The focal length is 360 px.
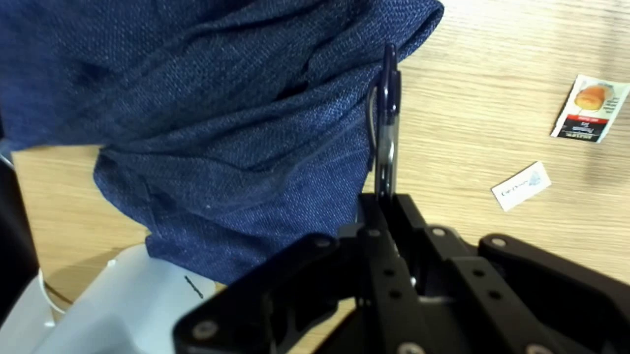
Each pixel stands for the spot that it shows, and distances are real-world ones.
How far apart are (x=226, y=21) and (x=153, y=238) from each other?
10.48 inches

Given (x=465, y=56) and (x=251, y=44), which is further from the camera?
(x=465, y=56)

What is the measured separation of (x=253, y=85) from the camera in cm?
26.4

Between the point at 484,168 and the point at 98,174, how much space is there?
410 mm

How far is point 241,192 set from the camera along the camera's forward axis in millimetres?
326

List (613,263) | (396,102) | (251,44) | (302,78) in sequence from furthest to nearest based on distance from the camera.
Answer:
(613,263), (302,78), (251,44), (396,102)

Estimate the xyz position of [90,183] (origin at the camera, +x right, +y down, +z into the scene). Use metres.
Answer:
(-0.253, 0.006, 0.402)

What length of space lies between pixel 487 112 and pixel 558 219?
0.178 meters

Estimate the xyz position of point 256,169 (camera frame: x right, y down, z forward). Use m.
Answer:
(-0.054, -0.007, 0.311)

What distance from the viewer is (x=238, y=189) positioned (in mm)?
321

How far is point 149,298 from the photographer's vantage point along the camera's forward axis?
0.371 metres

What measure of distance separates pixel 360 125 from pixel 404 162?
0.097 metres

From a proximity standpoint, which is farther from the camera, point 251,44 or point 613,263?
point 613,263

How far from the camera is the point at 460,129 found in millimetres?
378

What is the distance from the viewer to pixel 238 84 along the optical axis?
26.2cm

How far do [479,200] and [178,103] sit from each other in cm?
33.8

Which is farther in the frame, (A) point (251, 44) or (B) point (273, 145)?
(B) point (273, 145)

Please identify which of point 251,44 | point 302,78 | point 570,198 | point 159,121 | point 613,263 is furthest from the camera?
point 613,263

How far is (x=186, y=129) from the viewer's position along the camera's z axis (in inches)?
11.78

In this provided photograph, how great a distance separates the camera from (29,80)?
312 millimetres

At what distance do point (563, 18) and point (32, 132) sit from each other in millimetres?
502

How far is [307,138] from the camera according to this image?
0.996ft

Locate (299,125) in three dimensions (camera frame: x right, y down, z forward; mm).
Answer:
(-16, -44, 305)
